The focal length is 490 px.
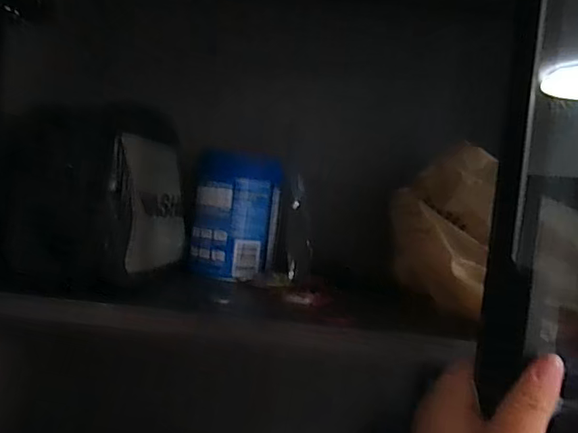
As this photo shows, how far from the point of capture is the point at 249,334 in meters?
0.604

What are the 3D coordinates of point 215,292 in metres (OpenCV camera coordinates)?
(-0.081, 0.085, 0.550)

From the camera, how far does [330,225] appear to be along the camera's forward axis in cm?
66.6

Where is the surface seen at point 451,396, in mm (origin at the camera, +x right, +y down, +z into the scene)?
(96, 106, 292)

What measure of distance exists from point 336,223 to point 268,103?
0.183 meters

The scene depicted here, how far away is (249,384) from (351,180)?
0.293 m

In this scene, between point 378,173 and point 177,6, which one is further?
point 378,173

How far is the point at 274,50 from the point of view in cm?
60.7

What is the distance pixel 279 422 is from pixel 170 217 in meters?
0.310

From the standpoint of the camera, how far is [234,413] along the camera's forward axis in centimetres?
60.0

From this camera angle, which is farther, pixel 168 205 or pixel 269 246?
pixel 269 246

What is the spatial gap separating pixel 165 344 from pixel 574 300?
397 mm

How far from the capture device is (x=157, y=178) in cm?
46.1

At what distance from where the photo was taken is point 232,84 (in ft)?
1.963

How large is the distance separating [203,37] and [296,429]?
0.496 meters

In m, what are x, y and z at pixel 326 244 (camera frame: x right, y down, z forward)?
(0.050, 0.038, 0.666)

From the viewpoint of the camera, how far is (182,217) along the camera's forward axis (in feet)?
1.734

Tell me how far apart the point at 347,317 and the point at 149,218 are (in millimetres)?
320

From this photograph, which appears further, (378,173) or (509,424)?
(378,173)

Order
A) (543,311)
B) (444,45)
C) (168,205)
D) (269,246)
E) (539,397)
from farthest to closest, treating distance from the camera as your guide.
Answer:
(444,45) > (269,246) > (168,205) > (543,311) > (539,397)

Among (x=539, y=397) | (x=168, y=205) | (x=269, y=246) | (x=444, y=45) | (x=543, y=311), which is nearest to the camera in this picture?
(x=539, y=397)

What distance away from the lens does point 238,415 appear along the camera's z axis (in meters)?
0.603

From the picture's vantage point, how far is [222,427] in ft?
1.947
